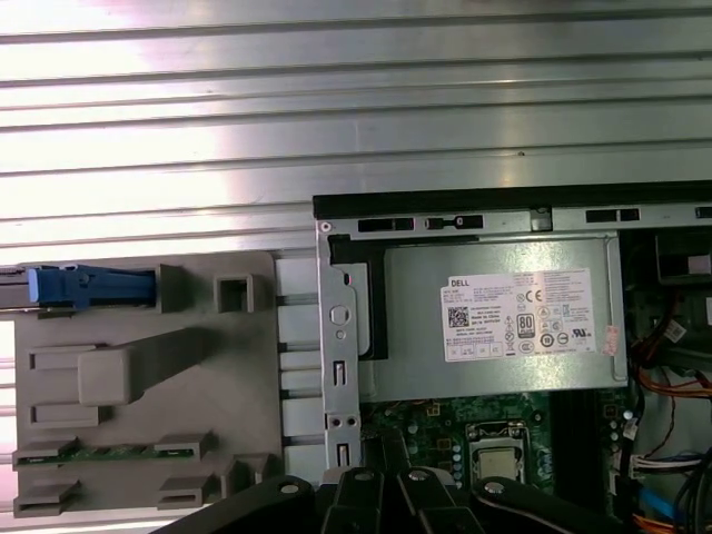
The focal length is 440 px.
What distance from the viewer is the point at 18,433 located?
0.356 meters

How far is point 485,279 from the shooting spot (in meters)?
0.220

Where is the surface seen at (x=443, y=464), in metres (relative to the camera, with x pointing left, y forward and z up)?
(-0.069, 0.349, -0.153)

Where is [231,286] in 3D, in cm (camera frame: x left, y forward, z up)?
(9.7, 34.3, -1.1)

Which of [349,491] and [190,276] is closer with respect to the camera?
[349,491]

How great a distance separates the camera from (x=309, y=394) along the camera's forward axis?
373 mm

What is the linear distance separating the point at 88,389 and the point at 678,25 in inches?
21.24

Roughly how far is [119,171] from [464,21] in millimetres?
329

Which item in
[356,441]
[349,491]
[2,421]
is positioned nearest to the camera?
[349,491]

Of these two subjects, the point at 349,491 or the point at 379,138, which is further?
the point at 379,138

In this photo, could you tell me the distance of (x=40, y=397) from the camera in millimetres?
356

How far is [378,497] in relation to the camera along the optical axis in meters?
0.101

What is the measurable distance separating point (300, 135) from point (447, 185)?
0.441 ft

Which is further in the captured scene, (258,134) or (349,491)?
(258,134)

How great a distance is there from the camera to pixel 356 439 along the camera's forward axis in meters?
0.201

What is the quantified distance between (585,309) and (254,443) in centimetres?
27.6

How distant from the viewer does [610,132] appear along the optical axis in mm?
387

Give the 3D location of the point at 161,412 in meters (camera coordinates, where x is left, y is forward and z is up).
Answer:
(0.161, 0.363, -0.116)

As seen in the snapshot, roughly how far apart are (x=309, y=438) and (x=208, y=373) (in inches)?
3.99

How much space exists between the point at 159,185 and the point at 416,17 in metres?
0.269

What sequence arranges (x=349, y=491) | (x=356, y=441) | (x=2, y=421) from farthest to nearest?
(x=2, y=421) → (x=356, y=441) → (x=349, y=491)

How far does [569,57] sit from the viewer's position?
38.9cm

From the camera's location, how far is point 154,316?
14.34 inches
